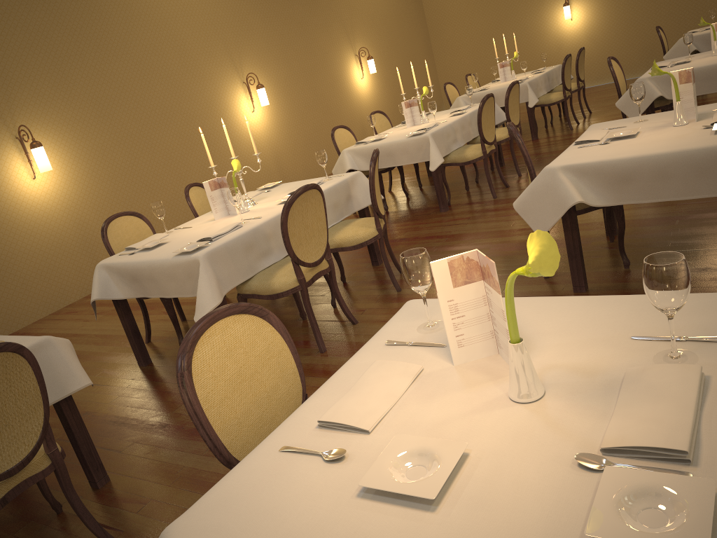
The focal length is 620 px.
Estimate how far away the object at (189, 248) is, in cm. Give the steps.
Opposite edges: (174, 251), (210, 242)
Real size ≈ 21.5 cm
Apparent size = √((210 - 174)² + (251 - 242)²) = 37 px
Distance = focal length × real size / apparent size = 620 × 21.5 / 37 = 360.3 cm
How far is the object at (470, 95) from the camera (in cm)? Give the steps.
Opposite edges: (469, 84), (471, 106)
Real size ≈ 24.8 cm
Apparent size = √((471 - 469)² + (106 - 84)²) = 22 px
Distance = focal length × real size / apparent size = 620 × 24.8 / 22 = 698.9 cm
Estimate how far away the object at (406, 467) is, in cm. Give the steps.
Opposite edges: (359, 484), (466, 443)
Real size ≈ 21.5 cm
Apparent size = √((466 - 359)² + (484 - 443)²) = 115 px
Distance = focal length × real size / apparent size = 620 × 21.5 / 115 = 115.9 cm
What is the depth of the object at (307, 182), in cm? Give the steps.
Opposite edges: (286, 194), (326, 179)
Real size ≈ 31.0 cm
Apparent size = √((326 - 286)² + (194 - 179)²) = 43 px
Distance = focal length × real size / apparent size = 620 × 31.0 / 43 = 447.0 cm
